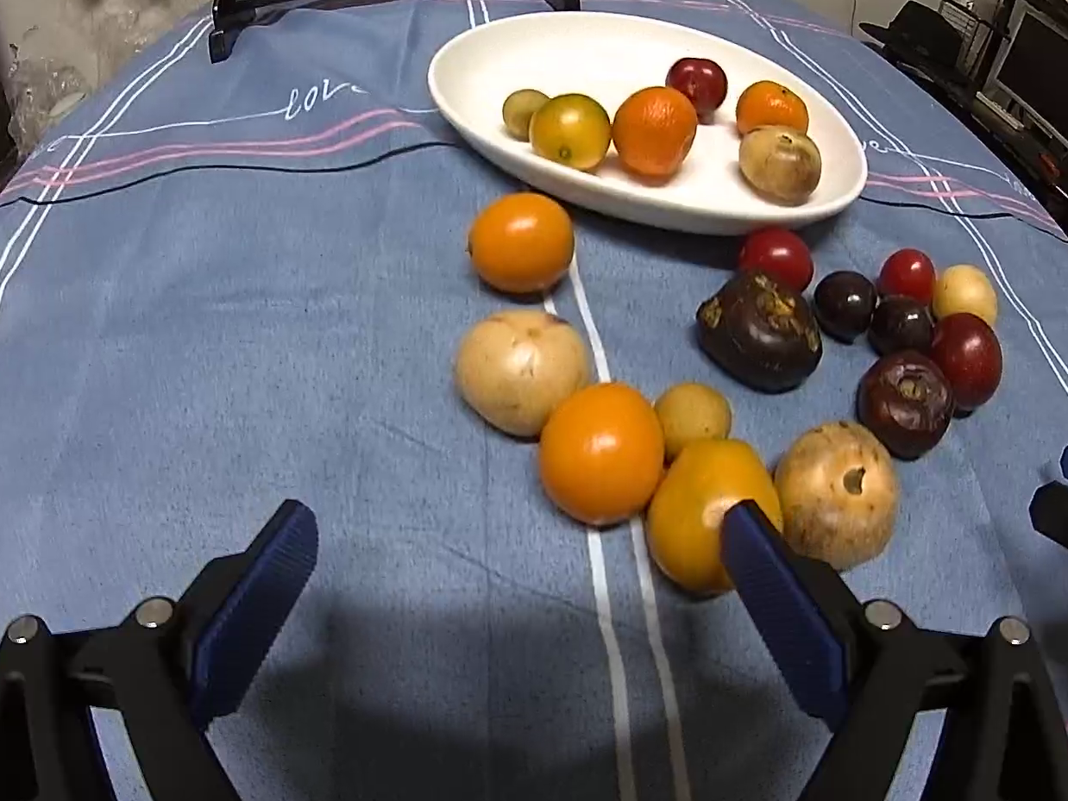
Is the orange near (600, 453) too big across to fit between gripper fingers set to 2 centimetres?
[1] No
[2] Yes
[2]
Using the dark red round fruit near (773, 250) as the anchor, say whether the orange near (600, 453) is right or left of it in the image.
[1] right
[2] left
[2]
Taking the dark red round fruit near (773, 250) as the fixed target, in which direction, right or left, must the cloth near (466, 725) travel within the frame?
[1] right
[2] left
[1]
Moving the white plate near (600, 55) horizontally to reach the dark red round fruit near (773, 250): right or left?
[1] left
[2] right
[2]
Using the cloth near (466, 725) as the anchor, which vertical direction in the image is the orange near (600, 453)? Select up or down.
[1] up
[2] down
[1]
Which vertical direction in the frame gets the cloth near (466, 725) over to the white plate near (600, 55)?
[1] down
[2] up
[2]
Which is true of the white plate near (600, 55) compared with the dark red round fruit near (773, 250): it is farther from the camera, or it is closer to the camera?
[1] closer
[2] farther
[2]
